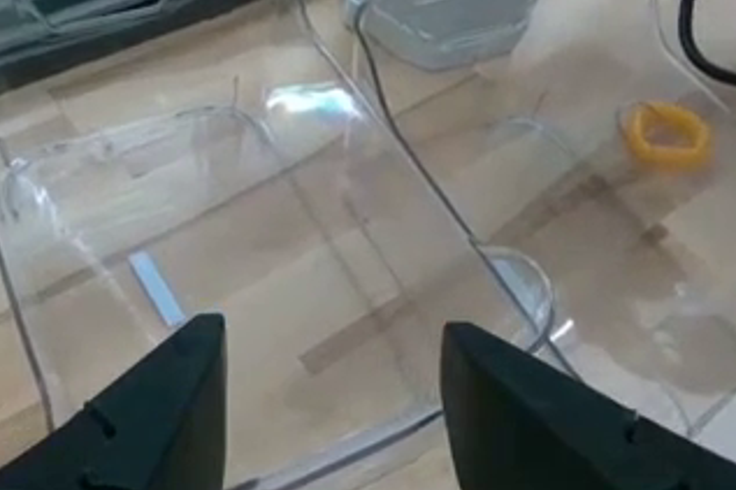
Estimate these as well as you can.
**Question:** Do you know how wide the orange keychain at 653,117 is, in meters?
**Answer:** 0.054 meters

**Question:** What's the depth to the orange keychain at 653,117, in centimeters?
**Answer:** 47.0 centimeters

